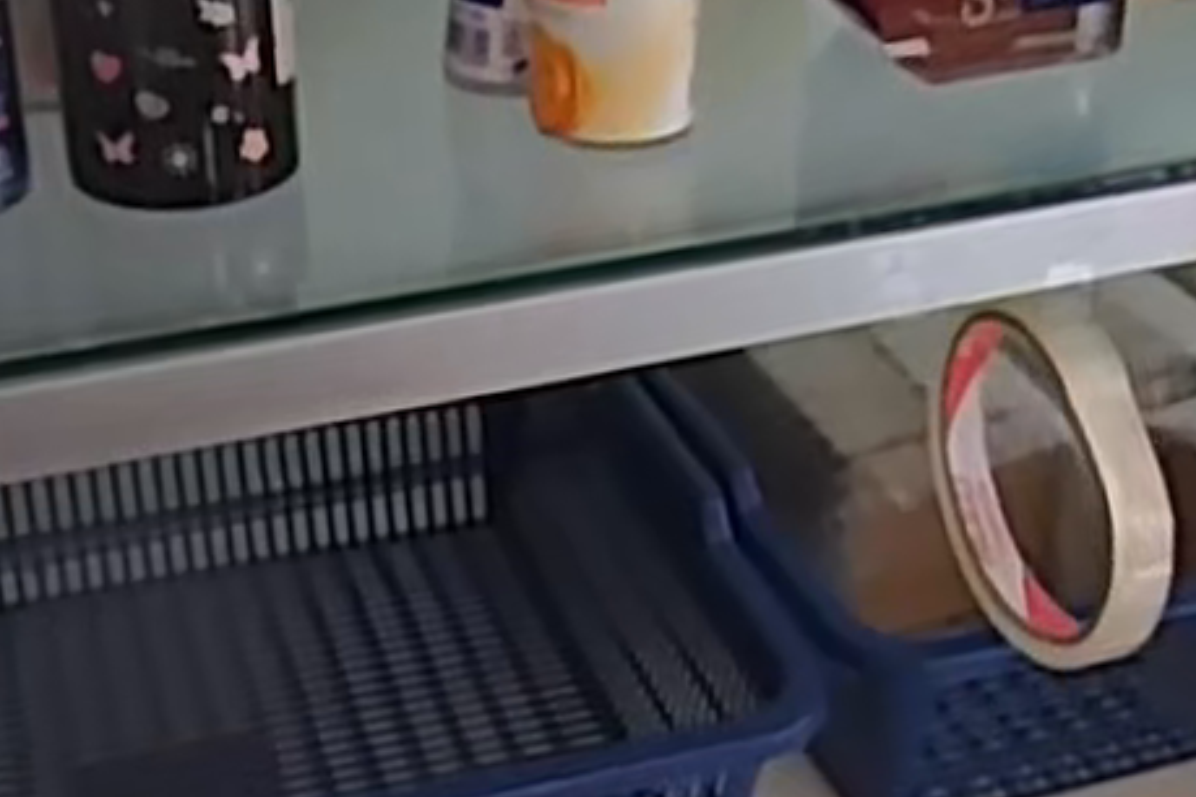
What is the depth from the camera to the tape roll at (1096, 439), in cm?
47.6
